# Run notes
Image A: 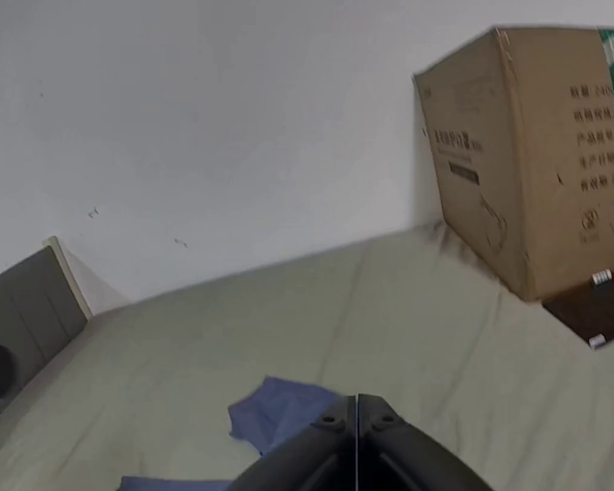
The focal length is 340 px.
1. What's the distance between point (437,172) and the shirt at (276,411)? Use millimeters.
Point (437,172) and the shirt at (276,411) are 892 millimeters apart.
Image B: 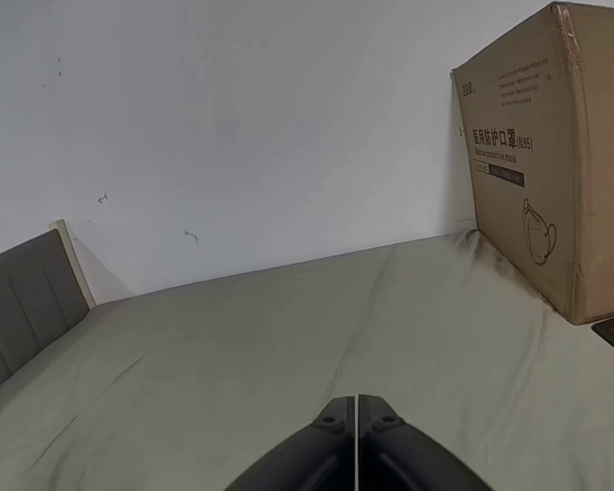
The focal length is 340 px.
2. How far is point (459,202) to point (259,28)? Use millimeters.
A string stretched from point (459,202) to point (259,28) would measure 827 millimeters.
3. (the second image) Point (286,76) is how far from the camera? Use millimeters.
From where the picture was taken, point (286,76) is about 961 millimeters away.
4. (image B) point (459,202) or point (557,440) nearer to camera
Of point (459,202) and point (557,440), nearest the camera position is point (557,440).
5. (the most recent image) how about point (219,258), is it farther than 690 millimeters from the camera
Yes.
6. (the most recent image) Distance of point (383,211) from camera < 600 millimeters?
No.
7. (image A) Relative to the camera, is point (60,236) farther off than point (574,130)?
Yes.
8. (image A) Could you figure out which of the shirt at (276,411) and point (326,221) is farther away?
Of the shirt at (276,411) and point (326,221), the one farther from the camera is point (326,221).
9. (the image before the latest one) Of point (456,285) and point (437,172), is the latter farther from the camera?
Yes.
